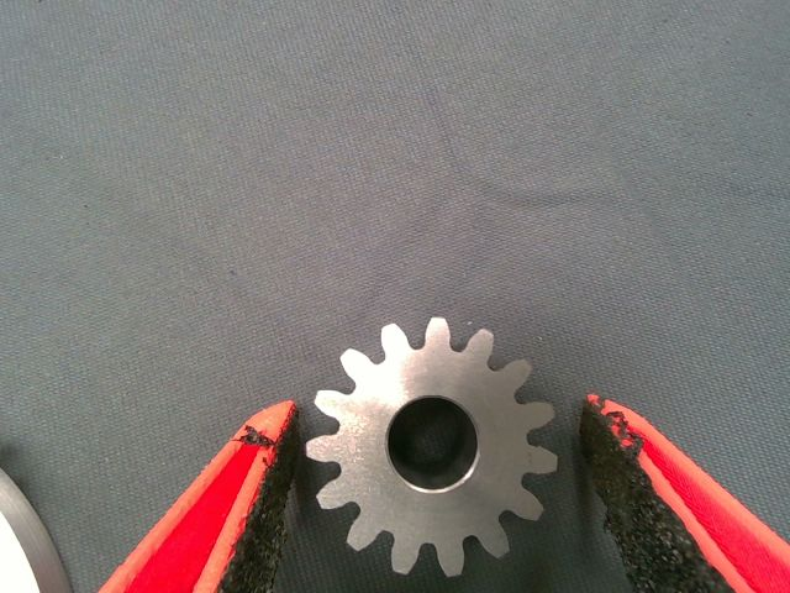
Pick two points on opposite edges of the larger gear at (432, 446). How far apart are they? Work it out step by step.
Actual size ≈ 3.9 cm
Endpoints: (307, 446), (537, 446)
Size in pixels = 537 − 307 = 230 px
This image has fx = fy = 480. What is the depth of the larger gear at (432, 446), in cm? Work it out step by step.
Distance from the camera = focal length × actual size / size in pixels = 480 × 3.9 / 230 = 8.1 cm
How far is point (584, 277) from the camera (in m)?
0.112
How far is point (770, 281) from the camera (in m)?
0.112
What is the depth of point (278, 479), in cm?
7.8
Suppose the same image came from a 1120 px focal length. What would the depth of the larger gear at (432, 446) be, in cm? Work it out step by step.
Distance from the camera = focal length × actual size / size in pixels = 1120 × 3.9 / 230 = 19.0 cm
